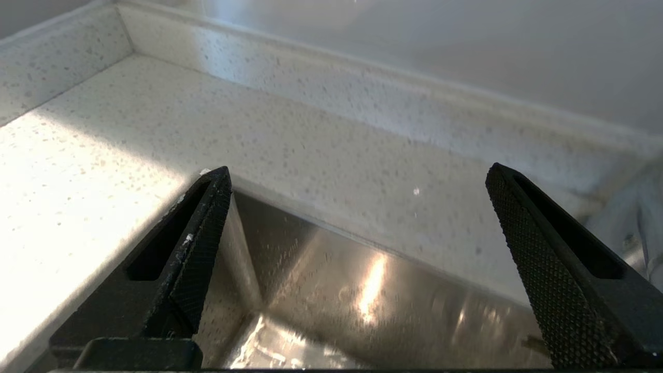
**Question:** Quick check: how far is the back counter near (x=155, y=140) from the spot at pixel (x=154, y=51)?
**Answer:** Approx. 12cm.

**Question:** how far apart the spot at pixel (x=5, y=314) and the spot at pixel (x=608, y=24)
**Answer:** Approx. 34cm.

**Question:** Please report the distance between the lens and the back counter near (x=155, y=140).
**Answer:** Approx. 24cm.

